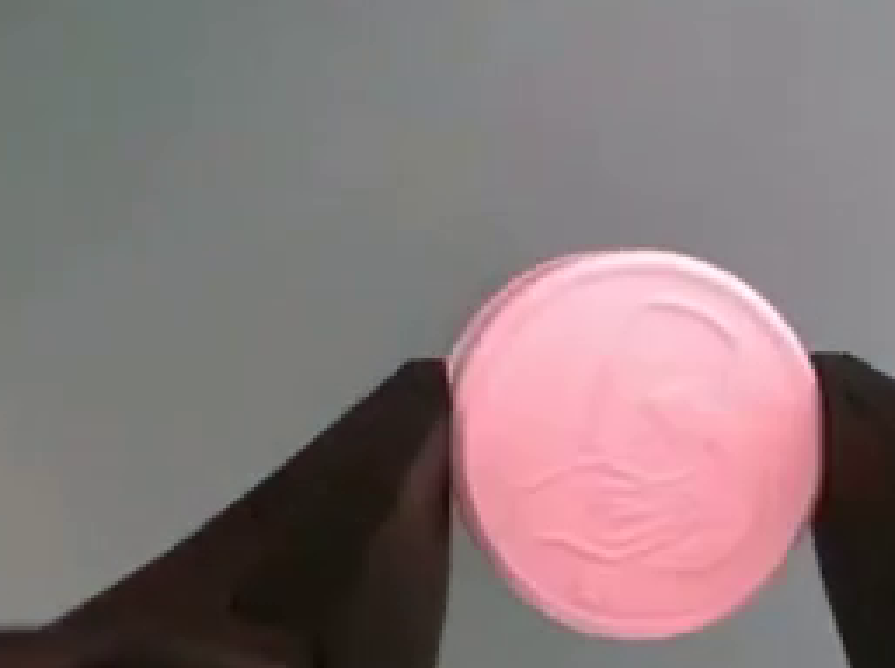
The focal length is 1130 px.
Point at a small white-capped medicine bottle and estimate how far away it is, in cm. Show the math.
Position in the image: (635, 440)
Endpoints: (625, 253), (652, 638)
Size in the image = sqrt((652 - 625)^2 + (638 - 253)^2) = 386 px
Physical size: about 3.4 cm
Distance = focal length * physical size / size in the image = 1130 * 3.4 / 386 = 10.0 cm
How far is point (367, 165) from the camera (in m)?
0.169
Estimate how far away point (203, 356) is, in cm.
16.4
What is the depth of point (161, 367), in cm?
16.4
